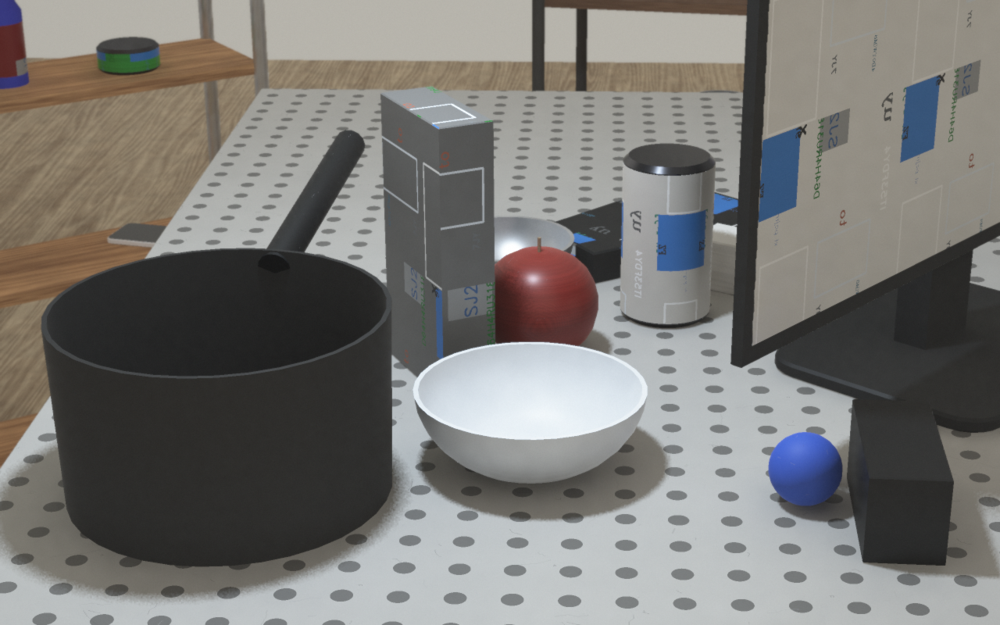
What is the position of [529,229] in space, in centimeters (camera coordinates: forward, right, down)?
(141.0, 2.3, -6.6)

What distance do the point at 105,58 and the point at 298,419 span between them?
1.573 m

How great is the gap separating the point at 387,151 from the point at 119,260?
140.4cm

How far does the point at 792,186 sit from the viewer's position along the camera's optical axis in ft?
3.391

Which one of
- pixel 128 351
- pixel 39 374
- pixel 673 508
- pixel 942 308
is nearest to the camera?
pixel 673 508

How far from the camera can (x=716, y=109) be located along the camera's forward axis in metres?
1.836

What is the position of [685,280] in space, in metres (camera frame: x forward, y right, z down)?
(1.281, 0.133, -0.023)

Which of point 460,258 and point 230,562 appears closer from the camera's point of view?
point 230,562

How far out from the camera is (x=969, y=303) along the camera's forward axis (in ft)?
4.303

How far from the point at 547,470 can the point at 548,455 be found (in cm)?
1.5

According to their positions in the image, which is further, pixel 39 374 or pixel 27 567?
pixel 39 374

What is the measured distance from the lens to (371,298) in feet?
3.544

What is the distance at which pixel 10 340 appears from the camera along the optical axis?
144.04 inches

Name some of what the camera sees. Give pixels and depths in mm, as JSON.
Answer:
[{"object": "cube", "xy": [600, 259], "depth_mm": 1375}, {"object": "box", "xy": [899, 483], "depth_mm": 965}]

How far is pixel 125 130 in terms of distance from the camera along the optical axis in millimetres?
5071

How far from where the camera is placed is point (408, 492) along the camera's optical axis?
1065 mm

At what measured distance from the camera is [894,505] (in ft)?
3.182

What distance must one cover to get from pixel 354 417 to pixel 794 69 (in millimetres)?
314
